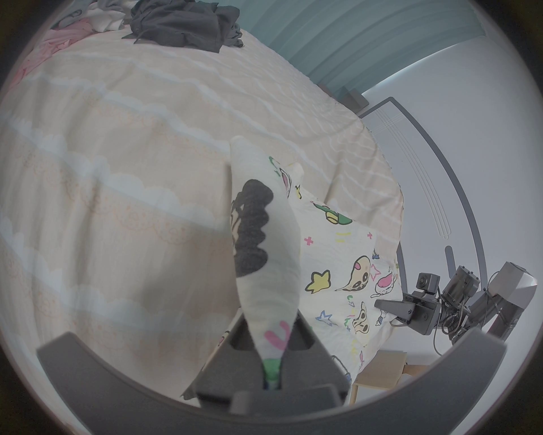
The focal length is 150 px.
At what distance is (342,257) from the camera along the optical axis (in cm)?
12.2

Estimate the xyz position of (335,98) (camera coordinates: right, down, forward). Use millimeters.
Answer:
(636, -1176, 1119)

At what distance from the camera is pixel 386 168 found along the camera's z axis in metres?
0.468

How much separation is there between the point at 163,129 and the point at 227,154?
0.067m

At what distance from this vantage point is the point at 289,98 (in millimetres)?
314

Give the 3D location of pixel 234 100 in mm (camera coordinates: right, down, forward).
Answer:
(-53, -168, 173)

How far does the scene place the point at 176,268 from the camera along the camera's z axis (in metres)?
0.080

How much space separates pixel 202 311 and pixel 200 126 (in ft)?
0.537

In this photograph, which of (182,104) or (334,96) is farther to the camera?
(334,96)

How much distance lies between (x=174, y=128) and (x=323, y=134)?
36.6 cm

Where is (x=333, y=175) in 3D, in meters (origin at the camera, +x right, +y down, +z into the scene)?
(0.132, -0.089, 0.289)

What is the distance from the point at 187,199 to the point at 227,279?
0.066 metres

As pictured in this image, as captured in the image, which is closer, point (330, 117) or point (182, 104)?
point (182, 104)

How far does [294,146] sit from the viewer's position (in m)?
0.226

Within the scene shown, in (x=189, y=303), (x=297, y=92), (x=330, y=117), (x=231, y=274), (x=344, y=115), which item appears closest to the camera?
(x=189, y=303)

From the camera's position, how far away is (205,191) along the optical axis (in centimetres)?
11.2

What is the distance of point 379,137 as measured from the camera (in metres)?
0.824

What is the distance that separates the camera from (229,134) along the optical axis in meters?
0.148

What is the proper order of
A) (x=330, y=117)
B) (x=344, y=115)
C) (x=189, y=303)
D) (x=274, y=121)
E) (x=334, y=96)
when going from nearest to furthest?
(x=189, y=303) → (x=274, y=121) → (x=330, y=117) → (x=344, y=115) → (x=334, y=96)

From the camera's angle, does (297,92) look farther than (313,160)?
Yes

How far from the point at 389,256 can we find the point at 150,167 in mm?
607

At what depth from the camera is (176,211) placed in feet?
0.306

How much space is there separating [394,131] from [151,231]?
129.7 centimetres
